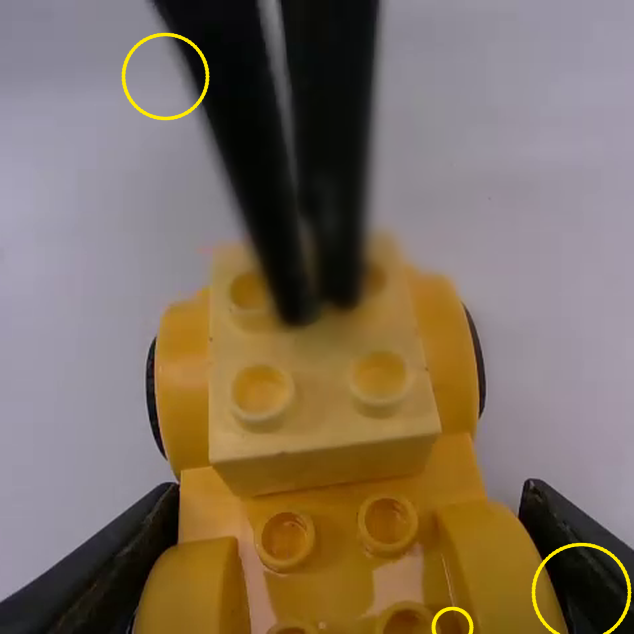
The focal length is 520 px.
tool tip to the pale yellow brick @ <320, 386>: 1.3 inches
